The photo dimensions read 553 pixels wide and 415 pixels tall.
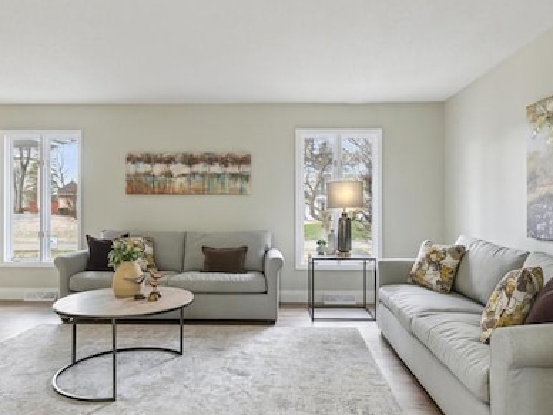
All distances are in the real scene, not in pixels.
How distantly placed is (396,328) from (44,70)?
3.86 m

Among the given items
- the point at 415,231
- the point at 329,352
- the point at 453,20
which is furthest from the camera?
the point at 415,231

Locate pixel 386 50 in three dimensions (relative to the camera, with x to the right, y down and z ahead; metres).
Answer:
(0.89, -1.26, 3.56)

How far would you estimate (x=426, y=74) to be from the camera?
13.9 feet

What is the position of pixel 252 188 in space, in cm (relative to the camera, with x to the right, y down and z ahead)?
(-29, -23, 540)

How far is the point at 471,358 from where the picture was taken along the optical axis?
84.8 inches

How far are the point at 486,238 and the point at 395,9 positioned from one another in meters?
2.44

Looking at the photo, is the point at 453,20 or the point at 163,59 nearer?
the point at 453,20

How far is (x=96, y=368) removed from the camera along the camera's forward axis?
323 cm

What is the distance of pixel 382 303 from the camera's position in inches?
152

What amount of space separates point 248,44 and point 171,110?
2.27 m

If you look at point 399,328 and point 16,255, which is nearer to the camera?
point 399,328

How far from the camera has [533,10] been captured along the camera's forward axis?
2.87 metres

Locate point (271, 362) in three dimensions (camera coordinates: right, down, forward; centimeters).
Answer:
(-4, 115, 333)

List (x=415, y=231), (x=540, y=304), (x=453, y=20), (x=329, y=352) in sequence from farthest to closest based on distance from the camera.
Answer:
1. (x=415, y=231)
2. (x=329, y=352)
3. (x=453, y=20)
4. (x=540, y=304)

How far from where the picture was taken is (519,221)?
363 centimetres

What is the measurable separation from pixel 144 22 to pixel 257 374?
2.56 meters

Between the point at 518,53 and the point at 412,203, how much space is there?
2.16 metres

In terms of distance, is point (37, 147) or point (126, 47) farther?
point (37, 147)

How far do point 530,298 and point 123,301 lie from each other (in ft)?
8.28

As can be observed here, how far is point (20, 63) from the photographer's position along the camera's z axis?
12.9ft

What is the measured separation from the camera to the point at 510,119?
377cm

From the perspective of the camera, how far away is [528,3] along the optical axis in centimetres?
277
